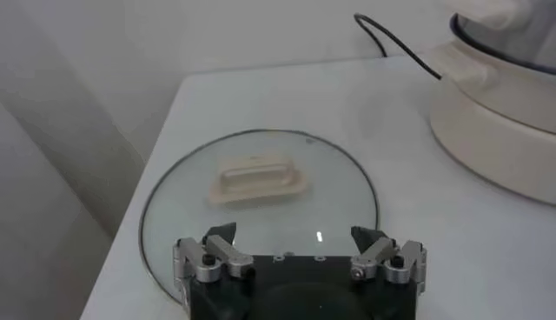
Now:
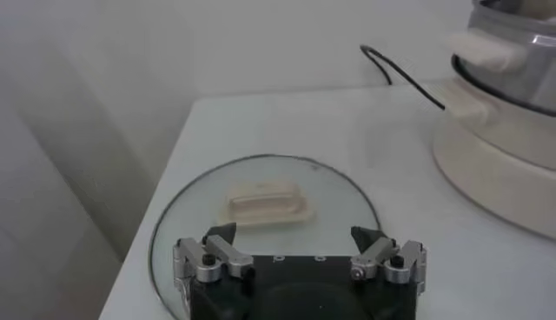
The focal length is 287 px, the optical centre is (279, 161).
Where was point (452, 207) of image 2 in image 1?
[449, 176]
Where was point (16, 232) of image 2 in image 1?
[2, 217]
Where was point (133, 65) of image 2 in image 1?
[116, 40]
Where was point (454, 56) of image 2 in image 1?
[454, 18]
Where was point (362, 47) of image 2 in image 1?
[356, 15]
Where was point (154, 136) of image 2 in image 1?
[142, 116]
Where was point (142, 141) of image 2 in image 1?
[131, 121]
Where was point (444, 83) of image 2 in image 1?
[442, 49]
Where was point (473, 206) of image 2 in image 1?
[470, 175]
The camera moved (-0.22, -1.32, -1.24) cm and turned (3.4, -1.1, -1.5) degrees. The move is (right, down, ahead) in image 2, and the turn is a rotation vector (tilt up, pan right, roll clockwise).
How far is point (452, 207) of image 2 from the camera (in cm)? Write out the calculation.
In image 1: (449, 176)
Lens distortion: small
Corrected for the turn = (449, 176) rotated by (-3.4, 1.1, 1.5) degrees = (457, 198)
Shift in y = 198 - 207 = -9 px, too small to triangulate
Depth by eye ≈ 37.1 cm
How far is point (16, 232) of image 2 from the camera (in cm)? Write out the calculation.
In image 1: (2, 217)
Lens distortion: small
Corrected for the turn = (2, 217) rotated by (-3.4, 1.1, 1.5) degrees = (8, 227)
Shift in x = 8 - 16 = -8 px, too small to triangulate
Depth by eye ≈ 50.1 cm
